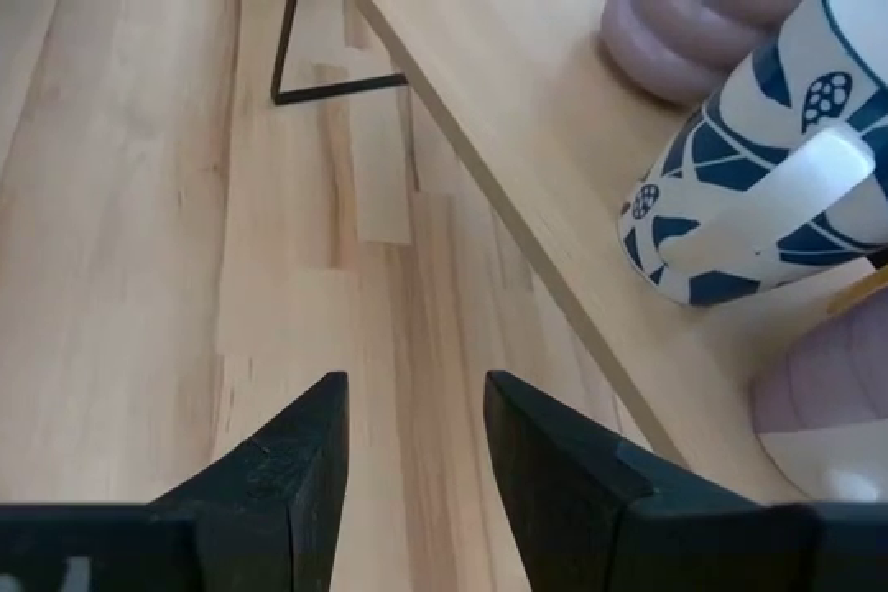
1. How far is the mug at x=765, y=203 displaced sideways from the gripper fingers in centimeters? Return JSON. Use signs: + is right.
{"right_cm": 10.4}
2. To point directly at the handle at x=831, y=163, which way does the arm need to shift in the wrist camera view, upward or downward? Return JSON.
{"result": "up"}
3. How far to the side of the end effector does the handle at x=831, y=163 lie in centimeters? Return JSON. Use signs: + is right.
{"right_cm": 11.6}
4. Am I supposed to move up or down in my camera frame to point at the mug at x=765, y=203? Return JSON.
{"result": "up"}
